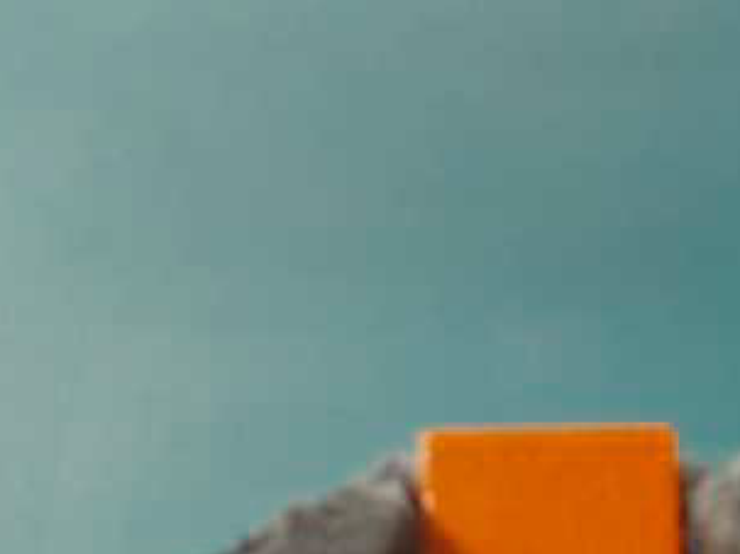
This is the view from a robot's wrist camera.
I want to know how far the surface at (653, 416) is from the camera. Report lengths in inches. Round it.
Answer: The depth is 13 in.
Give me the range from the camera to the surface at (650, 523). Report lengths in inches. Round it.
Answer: 5 in or so.
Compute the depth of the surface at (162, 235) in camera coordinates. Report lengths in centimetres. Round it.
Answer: It's roughly 35 cm from the lens.
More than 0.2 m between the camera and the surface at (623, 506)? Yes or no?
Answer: No.
